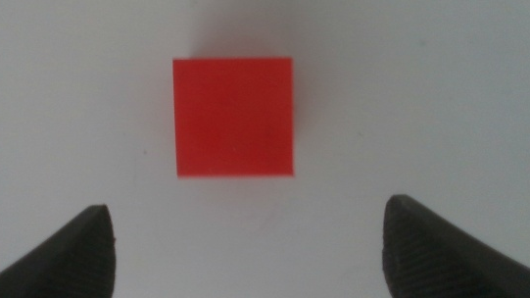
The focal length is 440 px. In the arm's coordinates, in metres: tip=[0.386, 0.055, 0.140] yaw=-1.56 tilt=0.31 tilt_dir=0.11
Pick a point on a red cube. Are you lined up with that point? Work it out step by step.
Red cube: pixel (234, 117)
Where the gripper would land: (256, 183)
Error right in the image ≈ -0.008 m
Error up in the image ≈ 0.027 m
Image right, in the arm's axes = (cos(yaw), sin(yaw)) = (cos(-1.56), sin(-1.56)) = (0.011, -1.000)
Image up, in the arm's axes = (-sin(yaw), cos(yaw)) = (1.000, 0.011)
Move = error right × image right + error up × image up = -0.008 × (0.011, -1.000) + 0.027 × (1.000, 0.011) = (0.027, 0.008) m
Target = tip + move = (0.386, 0.055) + (0.027, 0.008) = (0.413, 0.063) m
Length of the move = √(0.027² + 0.008²) = 0.028 m
Lined up (within 0.02 m)? 0.028 ≥ 0.02, so no
